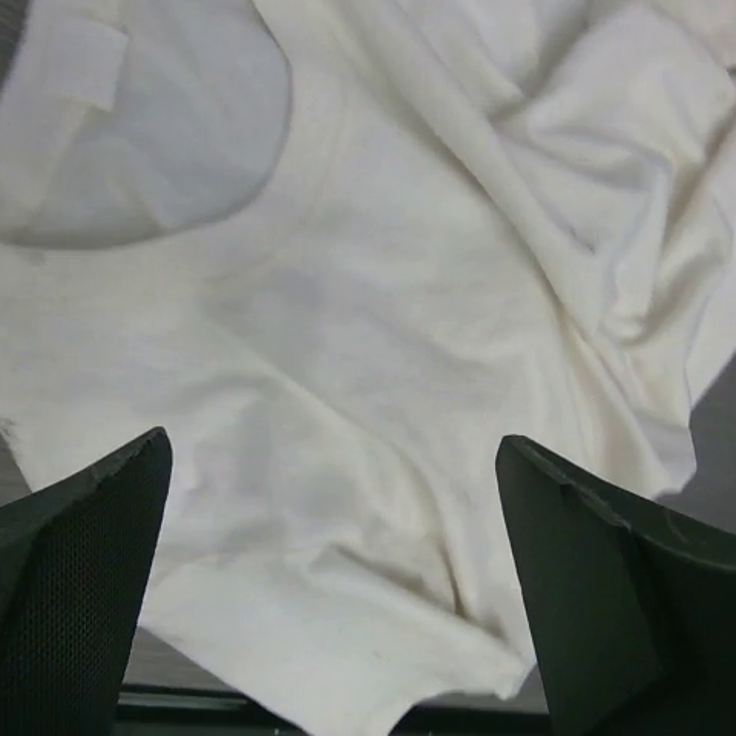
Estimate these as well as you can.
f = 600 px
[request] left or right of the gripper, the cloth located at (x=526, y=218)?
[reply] right
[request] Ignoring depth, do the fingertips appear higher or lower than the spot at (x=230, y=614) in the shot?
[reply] higher
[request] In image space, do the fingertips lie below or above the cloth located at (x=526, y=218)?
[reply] below
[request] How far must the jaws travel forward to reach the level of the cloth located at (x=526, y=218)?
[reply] about 181 mm
